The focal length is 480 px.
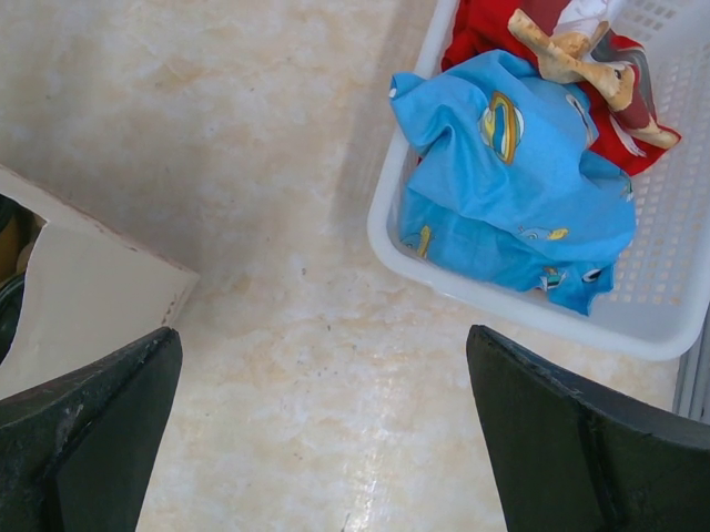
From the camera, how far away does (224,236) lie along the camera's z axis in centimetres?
43.7

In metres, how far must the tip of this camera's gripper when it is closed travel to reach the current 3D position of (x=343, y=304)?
0.29

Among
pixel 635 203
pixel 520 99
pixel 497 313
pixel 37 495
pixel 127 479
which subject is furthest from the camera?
pixel 635 203

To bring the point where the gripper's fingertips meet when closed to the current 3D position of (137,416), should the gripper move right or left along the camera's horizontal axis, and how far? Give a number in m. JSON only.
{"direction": "left", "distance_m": 0.042}

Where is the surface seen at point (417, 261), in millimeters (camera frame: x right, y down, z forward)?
(45, -4, 349)

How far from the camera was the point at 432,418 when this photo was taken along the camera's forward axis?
44.2 centimetres

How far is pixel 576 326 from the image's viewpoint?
1.169 ft

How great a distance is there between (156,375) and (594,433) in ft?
0.33

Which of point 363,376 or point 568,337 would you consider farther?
point 363,376

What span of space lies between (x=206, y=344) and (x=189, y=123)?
20.6cm

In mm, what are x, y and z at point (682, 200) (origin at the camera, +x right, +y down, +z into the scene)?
(276, -56, 411)

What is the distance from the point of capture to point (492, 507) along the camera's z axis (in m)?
0.44

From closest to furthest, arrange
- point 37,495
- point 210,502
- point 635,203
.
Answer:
point 37,495
point 210,502
point 635,203

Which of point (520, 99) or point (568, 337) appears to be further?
point (568, 337)

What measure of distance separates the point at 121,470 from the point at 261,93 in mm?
411

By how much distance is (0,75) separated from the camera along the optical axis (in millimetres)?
427

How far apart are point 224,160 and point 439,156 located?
20.8 centimetres

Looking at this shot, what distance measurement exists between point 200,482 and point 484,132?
14.54 inches

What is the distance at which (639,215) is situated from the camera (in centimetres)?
44.5

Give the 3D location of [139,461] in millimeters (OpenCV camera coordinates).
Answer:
(-52, 47, 113)

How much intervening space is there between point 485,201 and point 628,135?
202 mm

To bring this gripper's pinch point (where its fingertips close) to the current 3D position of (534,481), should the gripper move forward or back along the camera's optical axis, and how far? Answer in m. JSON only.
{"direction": "back", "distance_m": 0.046}

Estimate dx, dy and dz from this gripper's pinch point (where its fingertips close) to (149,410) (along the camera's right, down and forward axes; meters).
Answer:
(-0.043, 0.015, -0.029)

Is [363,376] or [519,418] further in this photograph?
[363,376]

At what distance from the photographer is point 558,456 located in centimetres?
9.2

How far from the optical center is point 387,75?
18.54 inches

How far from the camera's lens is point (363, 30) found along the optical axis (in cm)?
47.3
